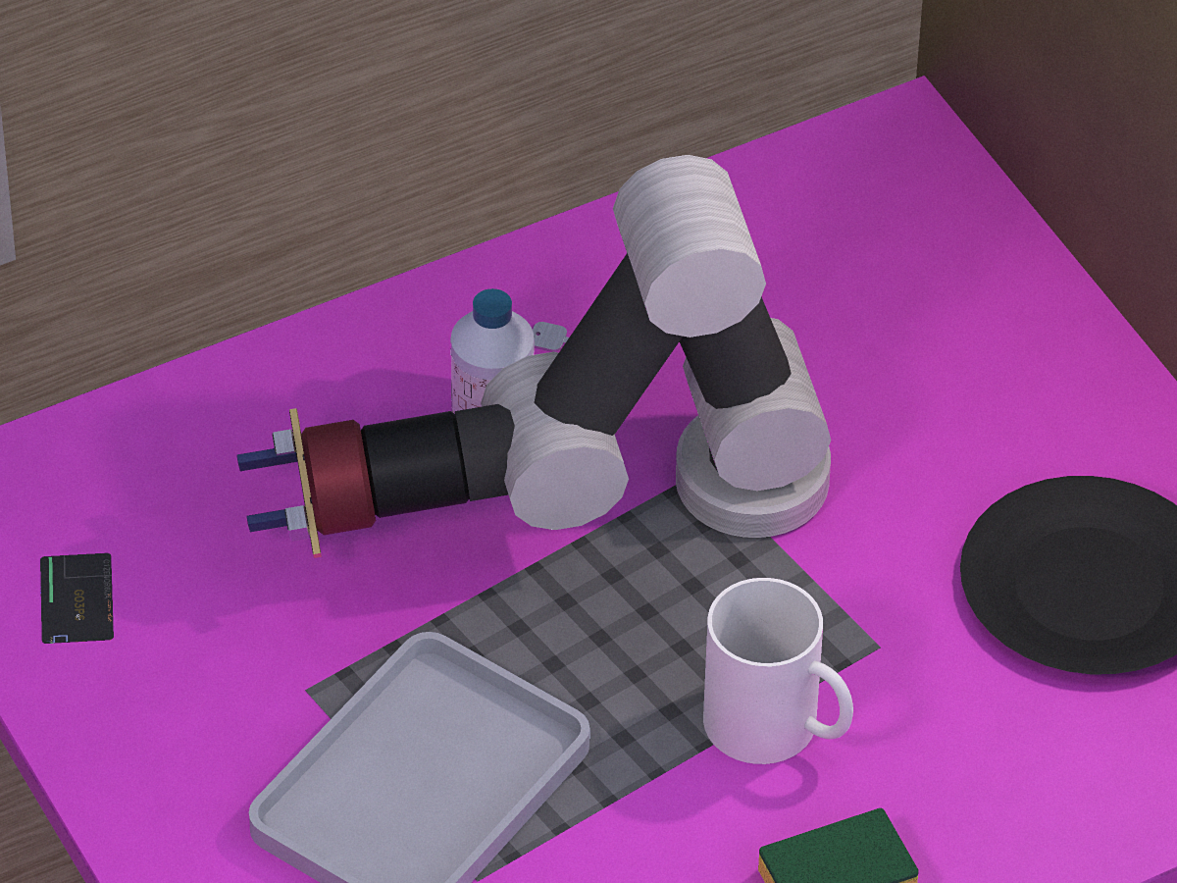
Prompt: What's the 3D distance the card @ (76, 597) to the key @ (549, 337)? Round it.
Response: 0.4 metres

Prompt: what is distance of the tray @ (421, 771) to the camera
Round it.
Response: 3.9 metres

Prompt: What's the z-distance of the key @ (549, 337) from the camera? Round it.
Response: 4.2 metres

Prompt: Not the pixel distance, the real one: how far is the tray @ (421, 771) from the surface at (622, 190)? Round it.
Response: 0.5 metres

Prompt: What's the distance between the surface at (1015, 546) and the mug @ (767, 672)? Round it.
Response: 0.3 metres

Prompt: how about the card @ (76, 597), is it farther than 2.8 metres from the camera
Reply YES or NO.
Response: YES

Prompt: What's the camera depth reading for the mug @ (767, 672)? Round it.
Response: 3.8 metres

